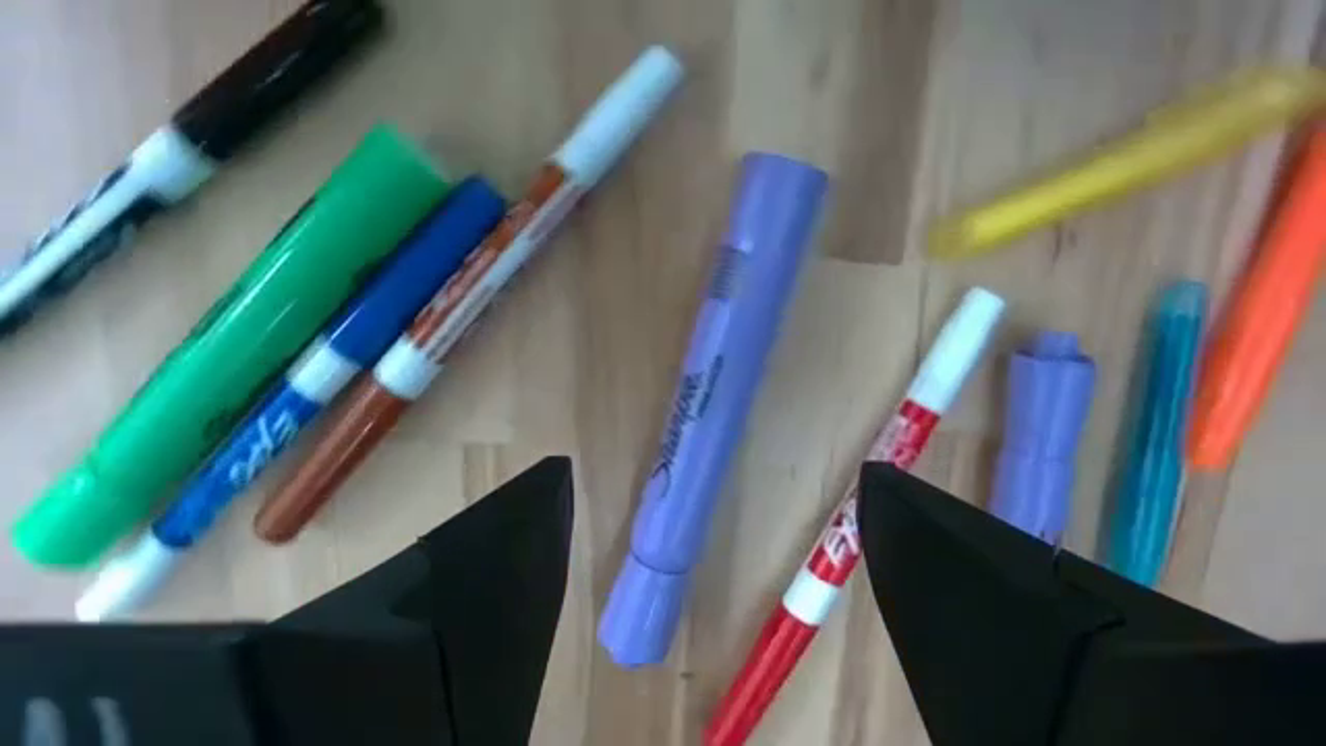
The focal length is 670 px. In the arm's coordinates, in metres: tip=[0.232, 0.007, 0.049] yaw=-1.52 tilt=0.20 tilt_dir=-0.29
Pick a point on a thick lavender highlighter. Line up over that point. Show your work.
Thick lavender highlighter: pixel (711, 405)
Spot straight below the gripper: (702, 435)
Gap right in the picture ~ 0.002 m
Gap up in the picture ~ 0.007 m
Picture right, in the arm's axes = (cos(yaw), sin(yaw)) = (cos(-1.52), sin(-1.52)) = (0.051, -0.999)
Picture up, in the arm's axes = (-sin(yaw), cos(yaw)) = (0.999, 0.051)
Move = gap right * picture right + gap up * picture up = 0.002 * (0.051, -0.999) + 0.007 * (0.999, 0.051) = (0.007, -0.002) m
New position = tip + move = (0.232, 0.007) + (0.007, -0.002) = (0.239, 0.005) m
Length of the move = sqrt(0.007**2 + (-0.002)**2) = 0.007 m
Lined up before moving (within 0.02 m)? 0.007 < 0.02, so yes
